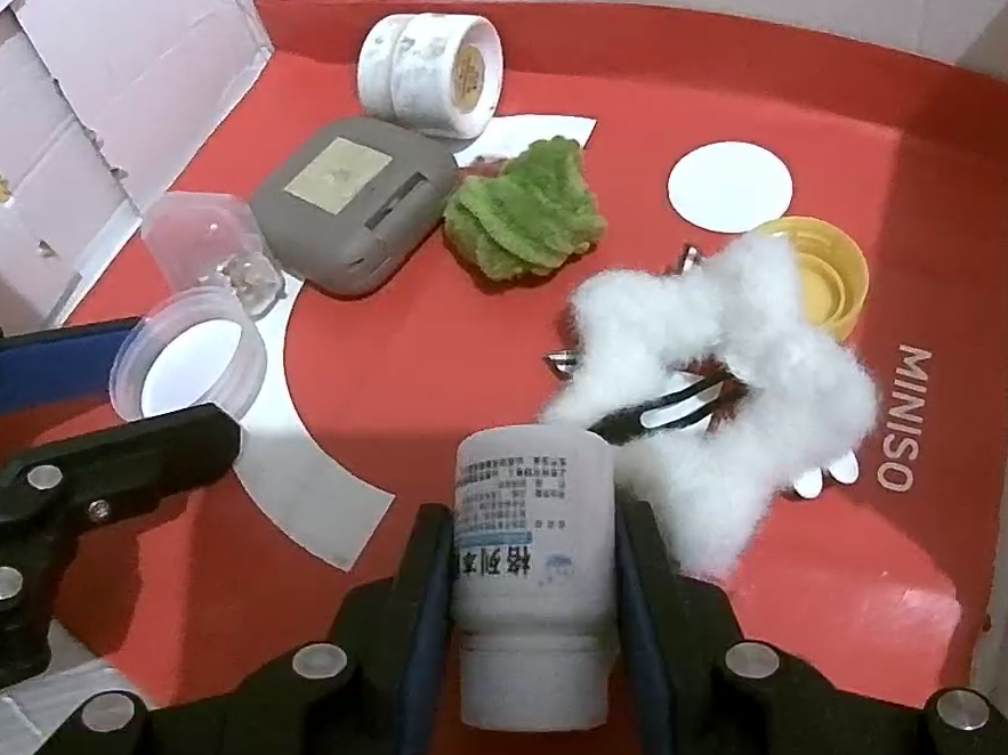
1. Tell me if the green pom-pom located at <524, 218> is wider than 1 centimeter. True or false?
True.
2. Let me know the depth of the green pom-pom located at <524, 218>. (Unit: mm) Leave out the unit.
151
